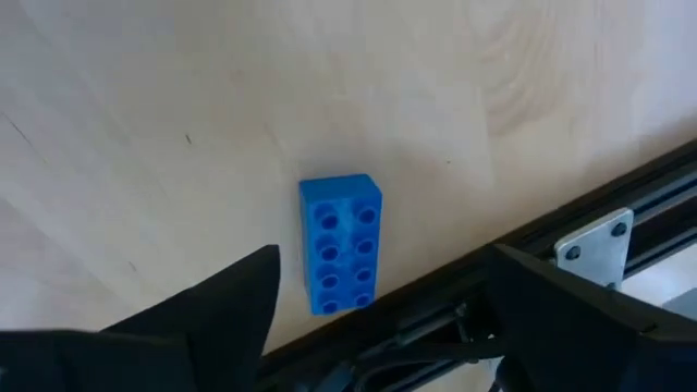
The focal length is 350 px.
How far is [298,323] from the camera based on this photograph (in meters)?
0.184

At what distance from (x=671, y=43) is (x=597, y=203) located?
8.5 centimetres

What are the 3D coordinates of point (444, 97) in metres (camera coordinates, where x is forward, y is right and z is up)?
(0.148, 0.040, 0.042)

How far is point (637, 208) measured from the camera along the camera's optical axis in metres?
0.191

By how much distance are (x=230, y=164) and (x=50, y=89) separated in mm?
58

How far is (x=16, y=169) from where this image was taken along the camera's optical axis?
0.374ft

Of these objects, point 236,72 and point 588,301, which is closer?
point 588,301

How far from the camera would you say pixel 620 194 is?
19.5cm

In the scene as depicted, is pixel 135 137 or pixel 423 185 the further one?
pixel 423 185

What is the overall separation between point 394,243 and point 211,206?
8.9 cm

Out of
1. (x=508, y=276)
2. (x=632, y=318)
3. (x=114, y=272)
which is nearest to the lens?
(x=632, y=318)

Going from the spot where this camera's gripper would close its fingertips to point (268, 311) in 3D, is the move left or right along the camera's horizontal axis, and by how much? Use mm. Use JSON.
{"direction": "left", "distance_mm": 32}

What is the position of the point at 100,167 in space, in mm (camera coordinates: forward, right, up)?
(121, -87, 10)

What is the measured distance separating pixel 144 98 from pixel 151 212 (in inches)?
1.72

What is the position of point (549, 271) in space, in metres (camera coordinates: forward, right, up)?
(0.082, 0.047, -0.018)

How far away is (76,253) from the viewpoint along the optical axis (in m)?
0.133

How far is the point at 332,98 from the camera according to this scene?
13.4 centimetres

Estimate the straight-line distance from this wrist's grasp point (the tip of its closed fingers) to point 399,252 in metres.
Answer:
0.074

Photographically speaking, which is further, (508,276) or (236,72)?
(236,72)

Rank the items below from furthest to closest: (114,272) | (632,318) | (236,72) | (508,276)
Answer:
(114,272), (236,72), (508,276), (632,318)

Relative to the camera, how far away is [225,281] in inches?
3.01

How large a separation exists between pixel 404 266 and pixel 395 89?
0.307 ft

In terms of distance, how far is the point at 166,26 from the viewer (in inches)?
4.23

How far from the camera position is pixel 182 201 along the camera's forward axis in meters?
0.136

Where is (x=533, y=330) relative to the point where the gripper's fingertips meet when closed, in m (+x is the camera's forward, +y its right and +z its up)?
(-0.026, 0.033, -0.013)

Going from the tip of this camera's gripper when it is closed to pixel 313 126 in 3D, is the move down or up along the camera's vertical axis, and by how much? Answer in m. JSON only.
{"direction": "up", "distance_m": 0.046}

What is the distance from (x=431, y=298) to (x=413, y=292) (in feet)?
0.034
